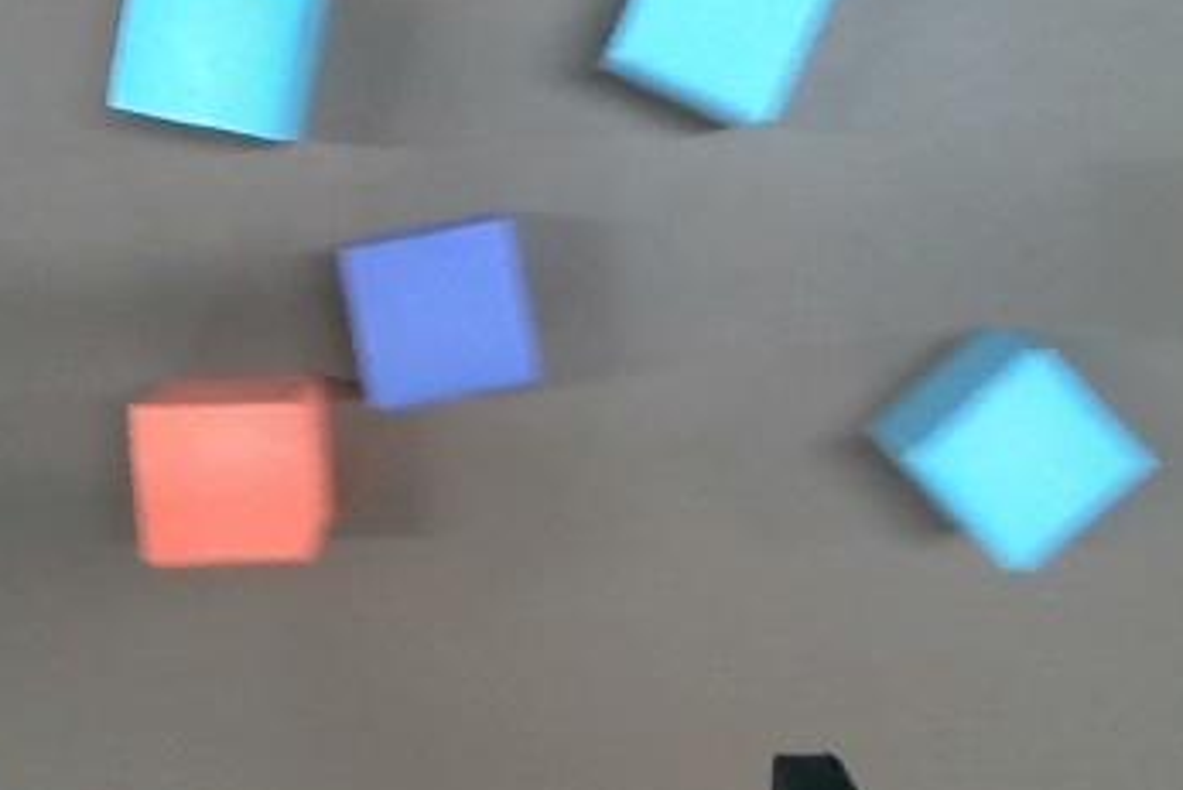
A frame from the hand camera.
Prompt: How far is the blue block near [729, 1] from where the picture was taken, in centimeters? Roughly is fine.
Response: ~46 cm

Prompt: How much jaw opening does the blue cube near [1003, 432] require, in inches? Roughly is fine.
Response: ~3 in

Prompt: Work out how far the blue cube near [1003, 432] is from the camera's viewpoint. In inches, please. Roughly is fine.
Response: ~19 in

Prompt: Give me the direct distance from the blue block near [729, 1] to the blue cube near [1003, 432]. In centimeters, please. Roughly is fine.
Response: ~18 cm

